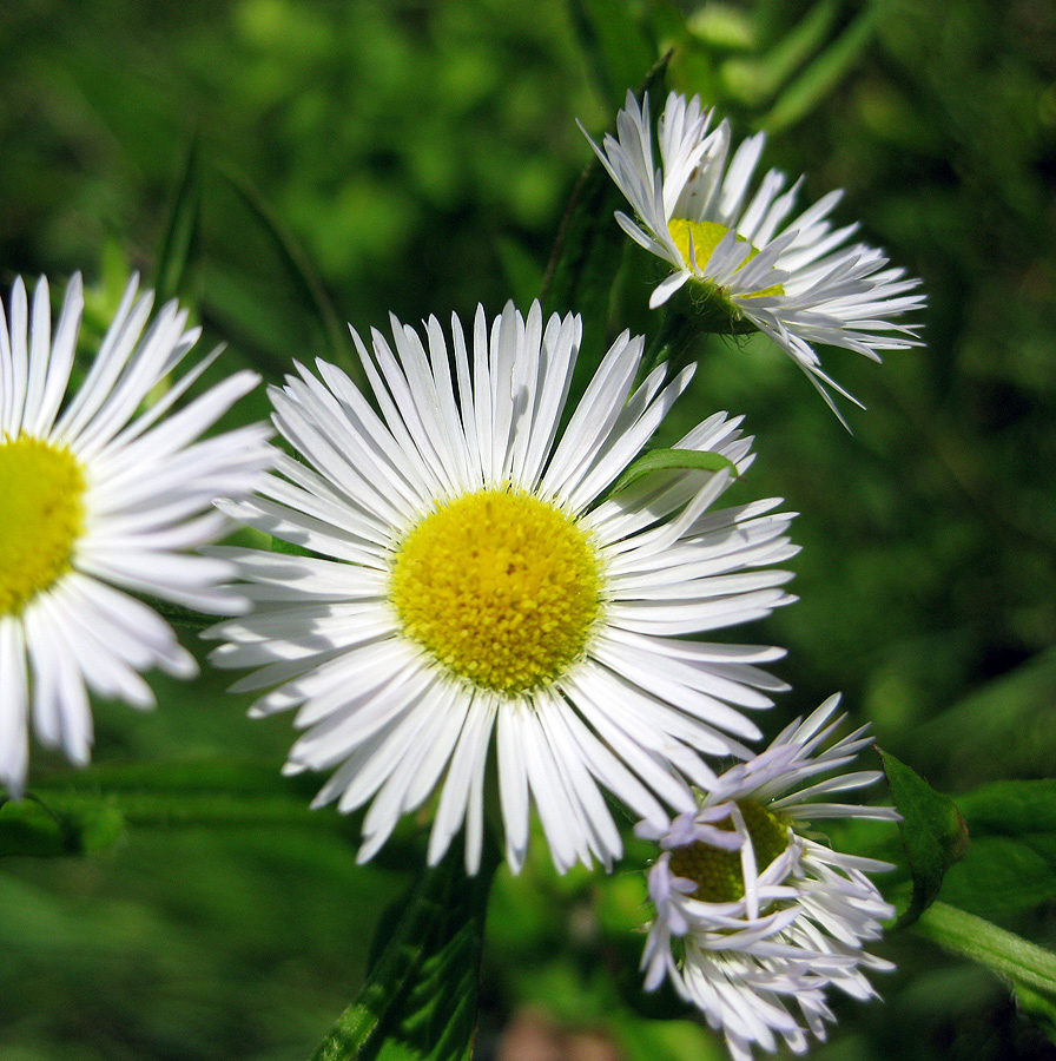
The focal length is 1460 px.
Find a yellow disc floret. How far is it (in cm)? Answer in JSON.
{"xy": [499, 588], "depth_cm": 5.3}
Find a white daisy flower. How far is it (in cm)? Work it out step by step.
Position in the image: (505, 591)
Edge pixels: (274, 397), (712, 775)
Size in pixels = sqrt((712 - 274)^2 + (775 - 397)^2) = 579 px
True size ≈ 2.1 cm
Depth = focal length * true size / size in pixels = 1460 * 2.1 / 579 = 5.3 cm
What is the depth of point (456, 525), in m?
0.06
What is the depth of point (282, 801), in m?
0.06
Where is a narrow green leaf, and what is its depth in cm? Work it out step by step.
Position in the image: (296, 270)
Edge pixels: (228, 169), (362, 381)
Size in pixels = sqrt((362 - 228)^2 + (381 - 169)^2) = 251 px
True size ≈ 1.1 cm
Depth = focal length * true size / size in pixels = 1460 * 1.1 / 251 = 6.4 cm
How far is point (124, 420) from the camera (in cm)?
5.0
